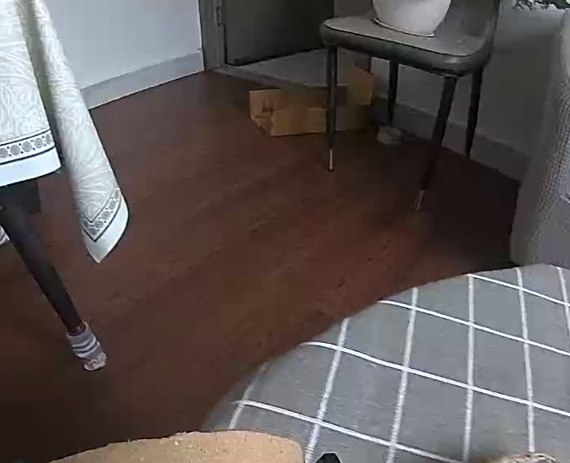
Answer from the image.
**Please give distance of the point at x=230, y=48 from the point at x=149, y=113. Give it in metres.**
0.715 m

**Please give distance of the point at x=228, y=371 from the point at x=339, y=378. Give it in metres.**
0.684 m

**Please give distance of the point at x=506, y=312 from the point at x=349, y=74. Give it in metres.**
1.700 m

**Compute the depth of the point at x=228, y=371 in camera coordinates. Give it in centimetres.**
Around 85.9 cm.

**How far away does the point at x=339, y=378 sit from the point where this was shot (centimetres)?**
That's 21.2 cm.

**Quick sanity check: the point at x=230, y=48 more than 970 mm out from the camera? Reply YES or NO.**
YES.

